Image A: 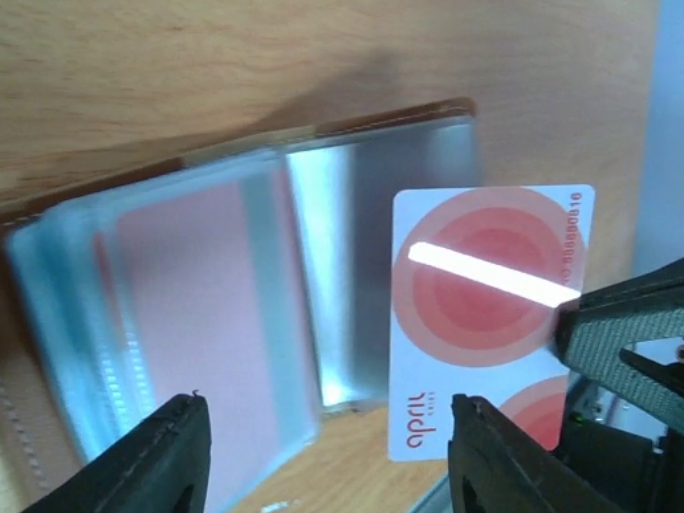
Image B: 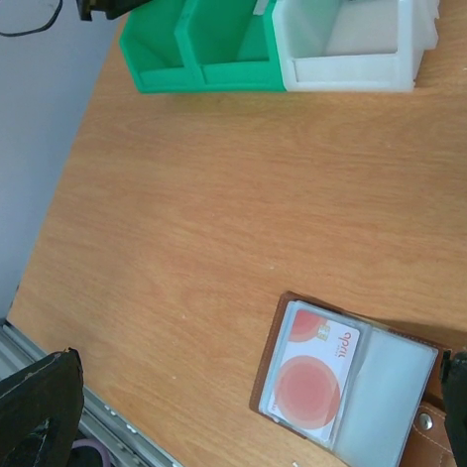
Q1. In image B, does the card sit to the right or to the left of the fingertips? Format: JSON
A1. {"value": "right"}

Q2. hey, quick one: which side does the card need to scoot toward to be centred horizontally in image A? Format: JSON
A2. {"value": "left"}

